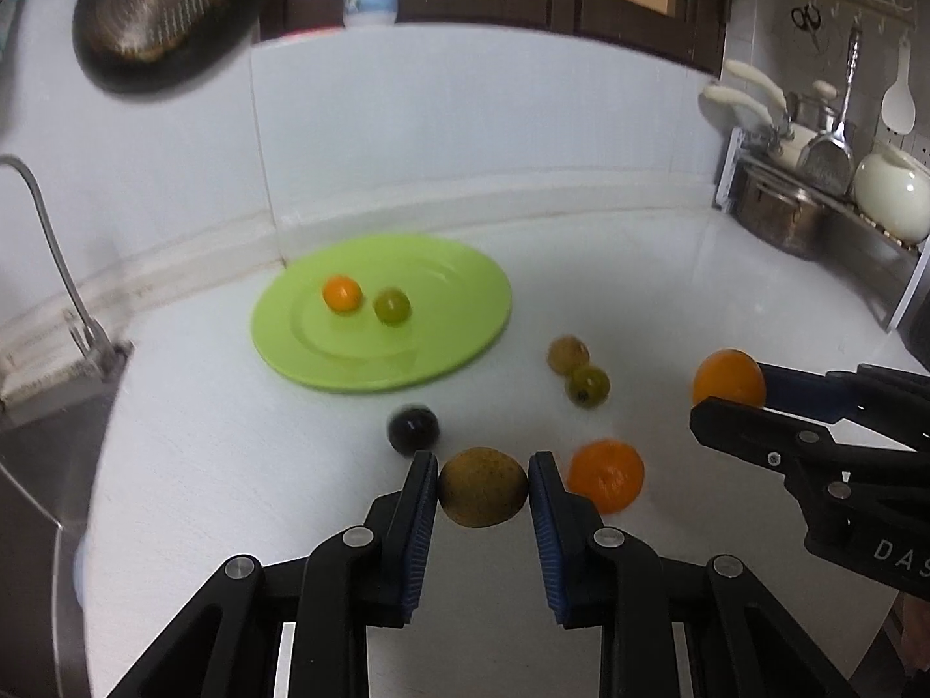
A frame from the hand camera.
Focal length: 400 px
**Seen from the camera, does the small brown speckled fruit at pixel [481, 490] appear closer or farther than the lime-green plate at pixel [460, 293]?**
closer

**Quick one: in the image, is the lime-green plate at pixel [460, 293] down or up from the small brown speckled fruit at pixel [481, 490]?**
up

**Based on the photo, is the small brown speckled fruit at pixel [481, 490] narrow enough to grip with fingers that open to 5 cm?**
yep

